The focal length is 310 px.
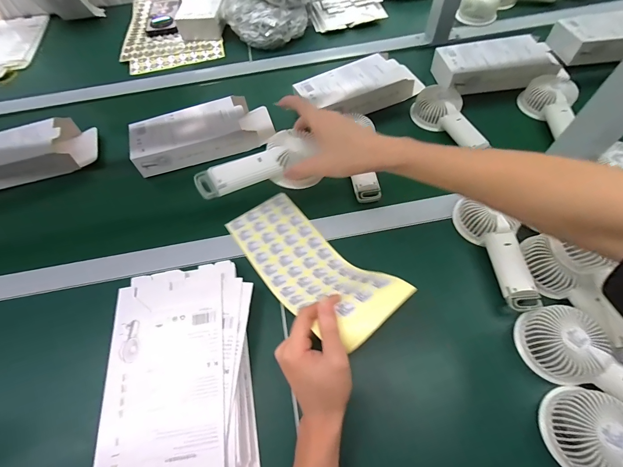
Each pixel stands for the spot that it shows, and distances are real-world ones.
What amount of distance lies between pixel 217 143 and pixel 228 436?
1.425 feet

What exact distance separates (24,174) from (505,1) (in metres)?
1.08

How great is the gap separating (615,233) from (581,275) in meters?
0.17

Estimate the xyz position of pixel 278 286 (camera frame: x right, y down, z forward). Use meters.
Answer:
(-0.046, 0.073, 0.432)

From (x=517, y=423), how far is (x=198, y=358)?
427 millimetres

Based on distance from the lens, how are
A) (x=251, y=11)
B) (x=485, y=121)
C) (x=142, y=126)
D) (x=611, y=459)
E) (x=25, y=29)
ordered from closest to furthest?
(x=611, y=459) < (x=142, y=126) < (x=485, y=121) < (x=251, y=11) < (x=25, y=29)

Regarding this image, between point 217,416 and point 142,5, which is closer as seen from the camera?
point 217,416

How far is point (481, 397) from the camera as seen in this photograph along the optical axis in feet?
1.47

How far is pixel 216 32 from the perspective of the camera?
72.4 cm

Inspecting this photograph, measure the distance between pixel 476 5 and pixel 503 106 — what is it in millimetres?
290

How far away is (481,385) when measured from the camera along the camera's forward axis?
453 mm

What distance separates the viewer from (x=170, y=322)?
0.40m

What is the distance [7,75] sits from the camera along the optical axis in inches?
27.89

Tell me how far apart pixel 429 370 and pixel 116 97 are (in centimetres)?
79.3

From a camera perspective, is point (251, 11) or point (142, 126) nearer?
point (142, 126)

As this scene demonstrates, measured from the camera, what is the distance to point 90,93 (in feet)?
2.17

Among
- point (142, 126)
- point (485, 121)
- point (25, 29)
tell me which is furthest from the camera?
point (25, 29)

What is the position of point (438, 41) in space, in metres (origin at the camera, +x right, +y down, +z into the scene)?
(0.282, -0.428, 0.693)

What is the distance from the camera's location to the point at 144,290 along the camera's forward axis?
423 mm

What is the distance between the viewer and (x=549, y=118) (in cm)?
55.7

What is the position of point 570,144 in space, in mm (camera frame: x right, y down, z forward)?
(352, -121, 423)

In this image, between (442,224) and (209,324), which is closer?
(209,324)

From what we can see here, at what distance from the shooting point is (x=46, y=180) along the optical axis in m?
0.58
